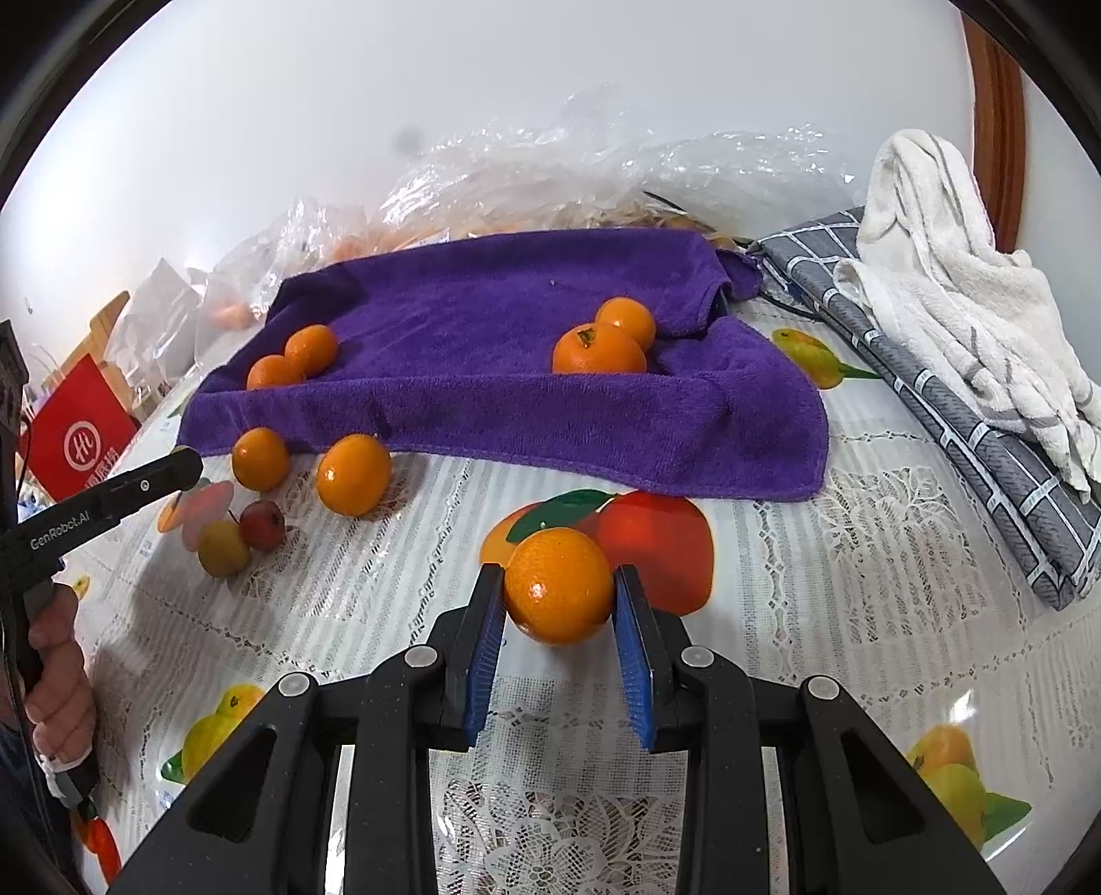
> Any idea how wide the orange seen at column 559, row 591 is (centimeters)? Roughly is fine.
3
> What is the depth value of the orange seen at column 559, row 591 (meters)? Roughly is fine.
0.10
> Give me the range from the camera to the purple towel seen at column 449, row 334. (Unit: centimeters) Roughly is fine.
26
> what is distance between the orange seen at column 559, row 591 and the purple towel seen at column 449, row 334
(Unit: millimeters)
214
